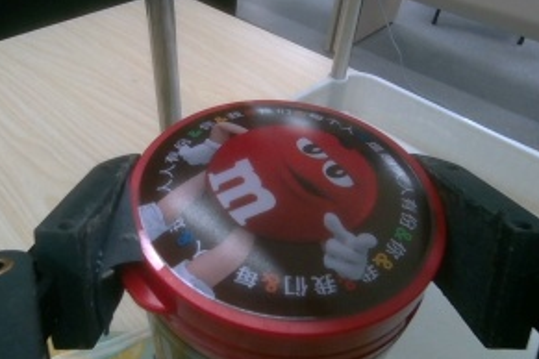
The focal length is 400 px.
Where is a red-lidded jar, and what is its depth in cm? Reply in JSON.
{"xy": [289, 213], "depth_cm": 7.7}
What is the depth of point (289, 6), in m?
2.143
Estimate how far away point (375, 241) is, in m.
0.074
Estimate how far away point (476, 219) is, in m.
0.074
